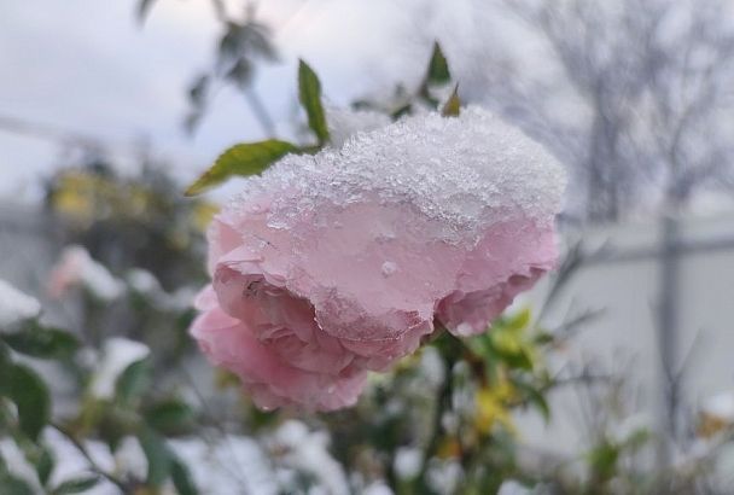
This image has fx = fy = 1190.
Q: Estimate depth: the green leaf at (242, 162). I need it in centimetres. Format: JSON
A: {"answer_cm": 25.4}
